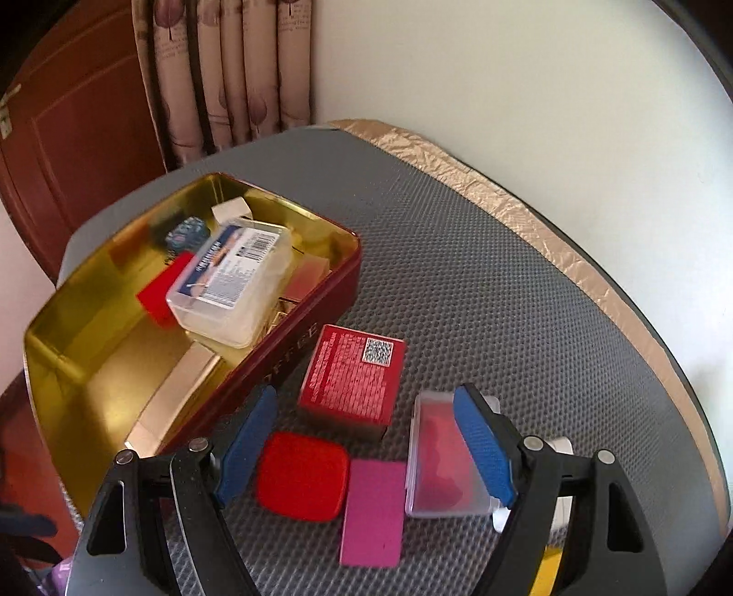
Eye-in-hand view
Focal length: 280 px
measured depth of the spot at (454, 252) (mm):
264
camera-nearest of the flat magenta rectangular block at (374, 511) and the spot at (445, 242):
flat magenta rectangular block at (374, 511)
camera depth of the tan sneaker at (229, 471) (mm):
Not in this picture.
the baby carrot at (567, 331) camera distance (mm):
Not in view.
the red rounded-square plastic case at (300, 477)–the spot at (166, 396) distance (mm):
93
